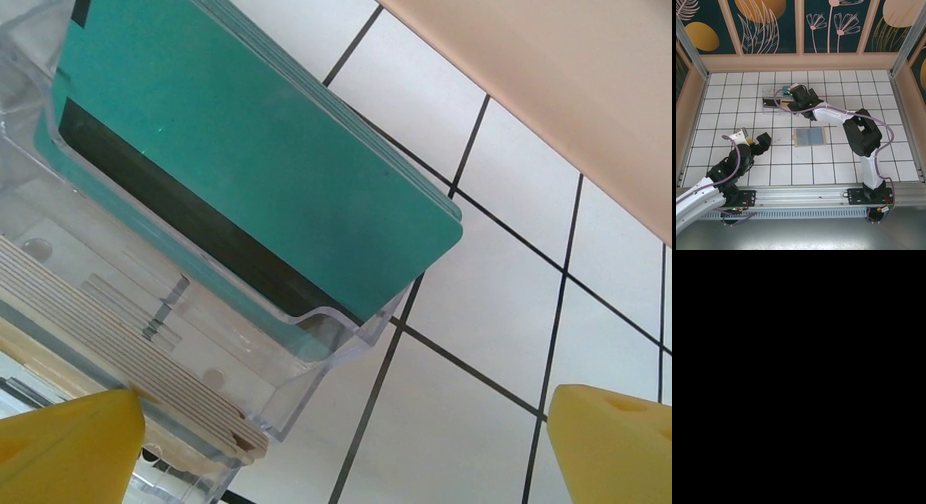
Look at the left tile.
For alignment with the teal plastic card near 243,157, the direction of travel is left.
